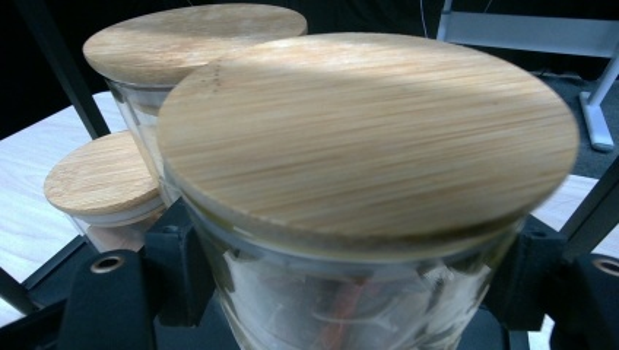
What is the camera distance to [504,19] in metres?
1.492

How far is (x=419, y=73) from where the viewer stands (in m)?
0.070

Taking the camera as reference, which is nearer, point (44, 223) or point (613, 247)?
point (613, 247)

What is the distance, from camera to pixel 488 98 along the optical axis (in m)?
0.062

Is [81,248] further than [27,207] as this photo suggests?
No

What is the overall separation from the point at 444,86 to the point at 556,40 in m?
1.886

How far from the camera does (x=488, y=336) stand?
0.554 ft

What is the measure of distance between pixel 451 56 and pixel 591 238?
169mm

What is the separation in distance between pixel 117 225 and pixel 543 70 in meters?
2.282

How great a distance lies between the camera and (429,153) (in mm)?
50

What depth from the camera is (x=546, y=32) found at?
1.458 metres

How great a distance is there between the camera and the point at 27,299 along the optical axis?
201 millimetres

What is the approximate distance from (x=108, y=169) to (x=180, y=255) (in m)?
0.110

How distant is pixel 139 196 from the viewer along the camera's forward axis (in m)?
0.137

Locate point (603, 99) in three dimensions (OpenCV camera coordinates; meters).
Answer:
(1.499, -0.381, 1.605)

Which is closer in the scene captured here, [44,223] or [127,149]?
[127,149]

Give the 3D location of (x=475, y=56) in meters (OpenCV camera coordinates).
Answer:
(0.040, -0.029, 0.076)
